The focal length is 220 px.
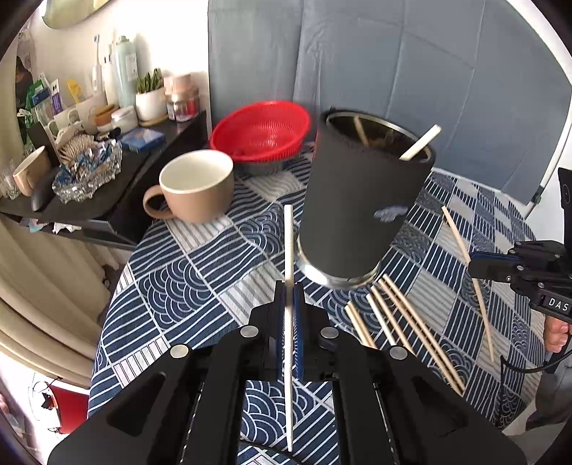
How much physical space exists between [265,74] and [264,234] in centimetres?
32.8

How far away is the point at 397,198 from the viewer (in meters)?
0.16

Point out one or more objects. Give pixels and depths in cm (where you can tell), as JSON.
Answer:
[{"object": "black cup", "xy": [364, 198], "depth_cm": 16.1}, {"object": "pale chopstick", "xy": [288, 271]}, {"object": "red basket", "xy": [259, 132], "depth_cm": 42.7}, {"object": "beige mug", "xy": [195, 184]}]

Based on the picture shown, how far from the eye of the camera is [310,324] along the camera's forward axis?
0.08m

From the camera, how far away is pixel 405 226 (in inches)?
12.89

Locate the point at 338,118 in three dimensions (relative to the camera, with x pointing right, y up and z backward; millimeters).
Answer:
(50, 109, -191)

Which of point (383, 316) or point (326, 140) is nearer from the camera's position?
point (326, 140)

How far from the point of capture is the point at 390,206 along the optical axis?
6.33 inches

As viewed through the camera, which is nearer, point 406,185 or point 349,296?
point 406,185

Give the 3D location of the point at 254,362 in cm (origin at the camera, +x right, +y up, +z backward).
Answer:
(-1.1, -4.6, -7.0)

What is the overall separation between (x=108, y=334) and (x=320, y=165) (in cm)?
27.6

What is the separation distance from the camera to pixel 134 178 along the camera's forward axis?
246 millimetres

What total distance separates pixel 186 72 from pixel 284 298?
19.44 inches

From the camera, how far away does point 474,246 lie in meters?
0.31

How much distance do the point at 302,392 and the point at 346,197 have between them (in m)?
0.17

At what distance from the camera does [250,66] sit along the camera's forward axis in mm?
351

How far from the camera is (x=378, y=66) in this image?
0.33 meters

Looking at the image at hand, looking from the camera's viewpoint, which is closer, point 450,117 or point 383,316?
point 383,316
